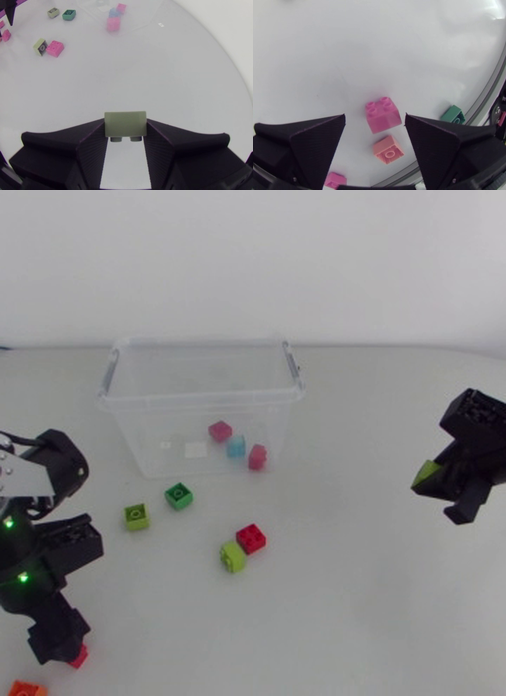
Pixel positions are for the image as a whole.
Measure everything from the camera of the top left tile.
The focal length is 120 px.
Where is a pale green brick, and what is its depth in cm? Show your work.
Location: (125, 125)
Edges: (125, 111), (126, 136)
Size in the image = √((126 − 125)² + (136 − 111)²) = 25 px
Actual size ≈ 1.9 cm
Distance from the camera = focal length × actual size / size in the image = 120 × 1.9 / 25 = 9.1 cm
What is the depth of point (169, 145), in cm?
4.6
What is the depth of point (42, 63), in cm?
22.4
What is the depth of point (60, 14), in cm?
29.4
